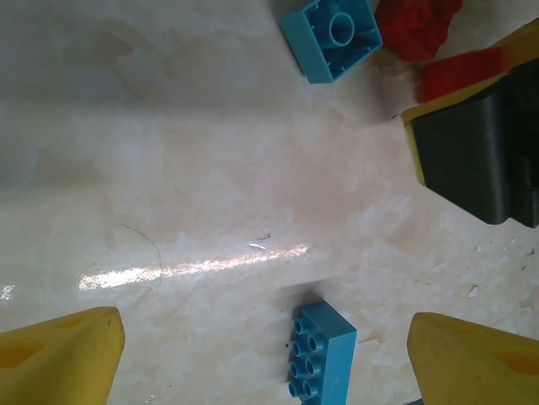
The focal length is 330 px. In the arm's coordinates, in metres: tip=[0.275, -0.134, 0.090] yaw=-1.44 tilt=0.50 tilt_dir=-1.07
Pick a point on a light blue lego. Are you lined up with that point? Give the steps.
Light blue lego: at (324, 337)
Going straight down, the gripper lands at: (194, 235)
Gap right in the image ≈ 0.061 m
Gap up in the image ≈ -0.060 m
Image right, in the arm's axes = (cos(yaw), sin(yaw)) = (cos(-1.44), sin(-1.44)) = (0.130, -0.991)
Image up, in the arm's axes = (-sin(yaw), cos(yaw)) = (0.991, 0.130)
Move = gap right × image right + gap up × image up = 0.061 × (0.130, -0.991) + (-0.060) × (0.991, 0.130) = (-0.052, -0.068) m
New position = tip + move = (0.275, -0.134) + (-0.052, -0.068) = (0.223, -0.202) m
Distance to move = √((-0.052)² + (-0.068)²) = 0.086 m
Lined up (within 0.02 m)? 0.086 ≥ 0.02, so no
